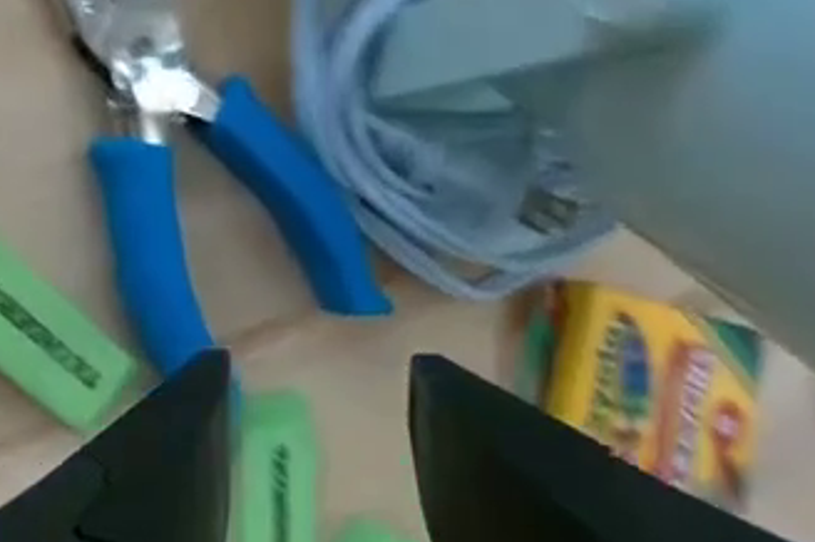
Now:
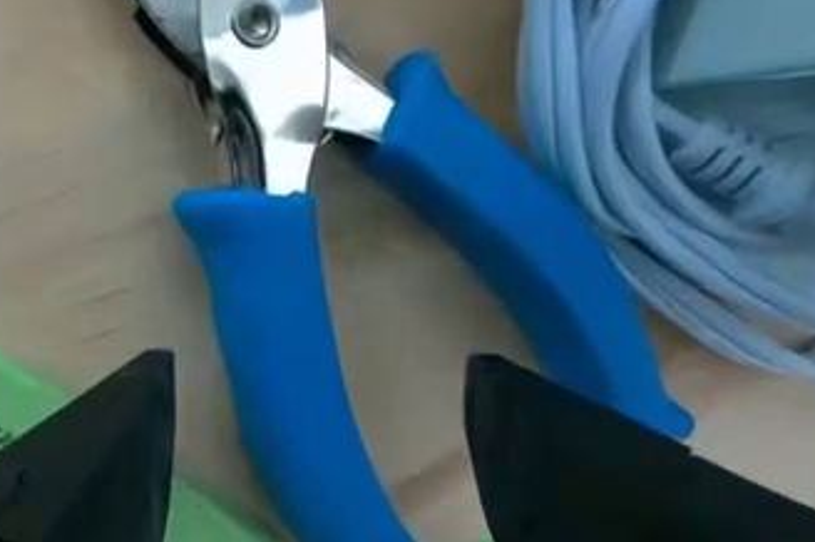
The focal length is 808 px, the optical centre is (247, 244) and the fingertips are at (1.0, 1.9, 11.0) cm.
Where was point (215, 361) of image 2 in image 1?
[106, 245]
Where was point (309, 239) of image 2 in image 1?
[168, 174]
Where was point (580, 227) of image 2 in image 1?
[326, 185]
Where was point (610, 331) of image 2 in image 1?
[347, 256]
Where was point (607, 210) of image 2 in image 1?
[342, 175]
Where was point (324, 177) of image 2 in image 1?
[177, 144]
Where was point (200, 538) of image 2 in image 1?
[92, 352]
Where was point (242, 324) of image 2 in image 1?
[126, 222]
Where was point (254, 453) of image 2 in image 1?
[127, 301]
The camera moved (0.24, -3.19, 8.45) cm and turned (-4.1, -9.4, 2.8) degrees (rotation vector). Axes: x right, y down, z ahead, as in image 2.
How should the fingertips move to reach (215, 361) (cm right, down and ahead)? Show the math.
In image 1: (106, 245)
Lens distortion: small
Without the rotation = (106, 245) rotated by (4.1, 9.4, -2.8) degrees = (239, 191)
Shift in y = 191 - 361 = -170 px
Pixels from centre = 191 - 244 = -53 px
Depth = (focal length * move down - pixels from centre * move ahead) / shift = (808 * (-3.19) - (-53) * 8.45) / (-170) = (-2577.52 - (-447.85)) / (-170) = -2129.67 / (-170) = 12.5 cm
Right of the camera = (x - centre x) * depth / focal length = (215 - 247) * 12.5 / 808 = -0.5 cm
Down from the camera = (y - centre y) * depth / focal length = (361 - 244) * 12.5 / 808 = 1.8 cm
Offset = (right, down, depth) - fingertips = (-0.5, 1.8, 12.5) - (1.0, 1.9, 11.0) = (-1.5, -0.1, 1.5) cm
Between the fingers? maybe
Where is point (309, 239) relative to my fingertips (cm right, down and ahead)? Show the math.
In image 1: (168, 174)
Lens distortion: small
Without the rotation = (168, 174) rotated by (4.1, 9.4, -2.8) degrees = (296, 116)
Shift in y = 116 - 239 = -123 px
Pixels from centre = 116 - 244 = -128 px
Depth = (focal length * move down - pixels from centre * move ahead) / shift = (808 * (-3.19) - (-128) * 8.45) / (-123) = (-2577.52 - (-1081.6)) / (-123) = -1495.92 / (-123) = 12.2 cm
Right of the camera = (x - centre x) * depth / focal length = (309 - 247) * 12.2 / 808 = 0.9 cm
Down from the camera = (y - centre y) * depth / focal length = (239 - 244) * 12.2 / 808 = -0.1 cm
Offset = (right, down, depth) - fingertips = (0.9, -0.1, 12.2) - (1.0, 1.9, 11.0) = (-0.1, -2.0, 1.2) cm
Between the fingers? no
